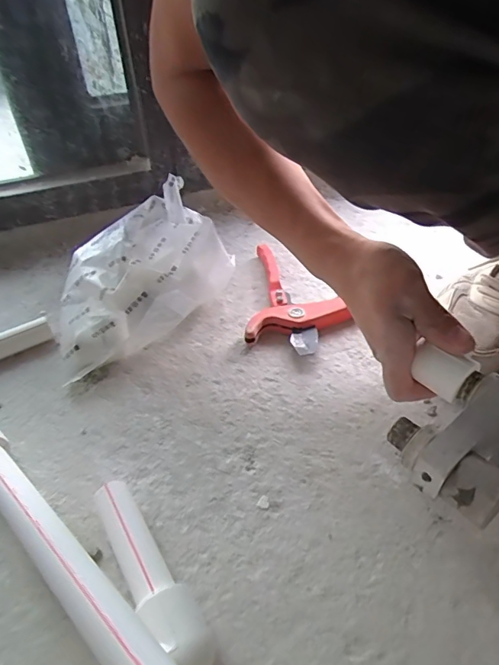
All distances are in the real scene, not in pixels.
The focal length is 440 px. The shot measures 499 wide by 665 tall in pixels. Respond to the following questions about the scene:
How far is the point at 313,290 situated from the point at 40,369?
0.31m

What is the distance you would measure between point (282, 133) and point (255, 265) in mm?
366

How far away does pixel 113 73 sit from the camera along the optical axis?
0.58 meters

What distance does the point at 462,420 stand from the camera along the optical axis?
0.883 ft

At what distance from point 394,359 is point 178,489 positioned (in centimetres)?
19.3

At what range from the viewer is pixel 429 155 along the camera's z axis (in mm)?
220

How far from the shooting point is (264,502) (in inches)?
13.15

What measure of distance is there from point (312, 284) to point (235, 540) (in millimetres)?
318

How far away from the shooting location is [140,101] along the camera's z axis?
564mm

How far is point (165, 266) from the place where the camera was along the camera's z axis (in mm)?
430

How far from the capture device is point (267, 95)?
0.19m

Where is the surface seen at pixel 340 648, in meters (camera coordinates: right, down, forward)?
(0.055, 0.190, 0.267)

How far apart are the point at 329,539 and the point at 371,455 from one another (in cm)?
8.0

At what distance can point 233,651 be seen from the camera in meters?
0.27

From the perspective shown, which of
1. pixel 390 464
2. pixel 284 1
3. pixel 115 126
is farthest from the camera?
pixel 115 126

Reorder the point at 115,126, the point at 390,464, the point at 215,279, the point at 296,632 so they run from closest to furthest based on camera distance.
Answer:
the point at 296,632 → the point at 390,464 → the point at 215,279 → the point at 115,126

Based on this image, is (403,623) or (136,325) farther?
(136,325)

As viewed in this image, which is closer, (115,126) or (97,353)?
(97,353)

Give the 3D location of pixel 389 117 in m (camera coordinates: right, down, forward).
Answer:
(0.062, -0.096, 0.198)

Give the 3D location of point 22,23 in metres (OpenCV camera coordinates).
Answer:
(-0.253, -0.345, 0.495)

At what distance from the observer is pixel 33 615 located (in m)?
0.28

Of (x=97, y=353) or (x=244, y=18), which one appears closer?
(x=244, y=18)

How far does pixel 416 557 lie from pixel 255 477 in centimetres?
12.5
